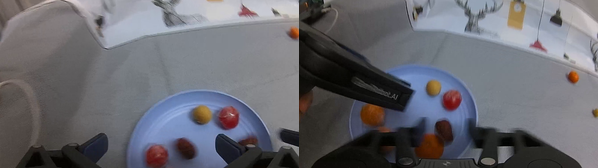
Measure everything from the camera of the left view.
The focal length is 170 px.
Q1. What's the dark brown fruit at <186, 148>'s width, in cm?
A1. 2.3 centimetres

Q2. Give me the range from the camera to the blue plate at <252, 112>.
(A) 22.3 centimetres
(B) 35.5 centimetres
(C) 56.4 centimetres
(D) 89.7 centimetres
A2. (A)

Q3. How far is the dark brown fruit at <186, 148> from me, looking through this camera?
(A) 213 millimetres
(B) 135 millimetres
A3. (A)

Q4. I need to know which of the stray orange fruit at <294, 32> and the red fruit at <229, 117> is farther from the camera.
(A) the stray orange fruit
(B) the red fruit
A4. (A)

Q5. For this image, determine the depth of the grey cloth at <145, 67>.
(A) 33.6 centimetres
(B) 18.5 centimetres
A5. (A)

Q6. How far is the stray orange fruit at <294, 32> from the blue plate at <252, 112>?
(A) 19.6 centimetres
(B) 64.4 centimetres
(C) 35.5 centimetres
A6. (C)

